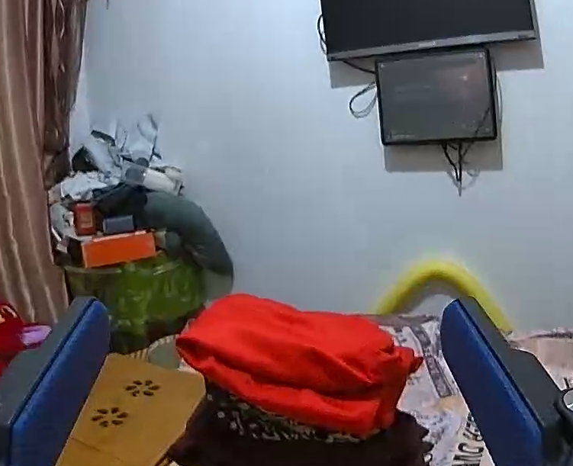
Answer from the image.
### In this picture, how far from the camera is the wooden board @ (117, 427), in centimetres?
about 84.5 centimetres

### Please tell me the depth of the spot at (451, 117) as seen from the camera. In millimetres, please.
about 1401 millimetres

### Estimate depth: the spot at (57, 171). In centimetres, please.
about 204.1 centimetres

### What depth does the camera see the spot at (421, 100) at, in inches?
about 56.3 inches

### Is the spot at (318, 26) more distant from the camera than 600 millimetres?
yes

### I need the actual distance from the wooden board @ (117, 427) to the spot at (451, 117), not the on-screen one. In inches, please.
about 50.3 inches

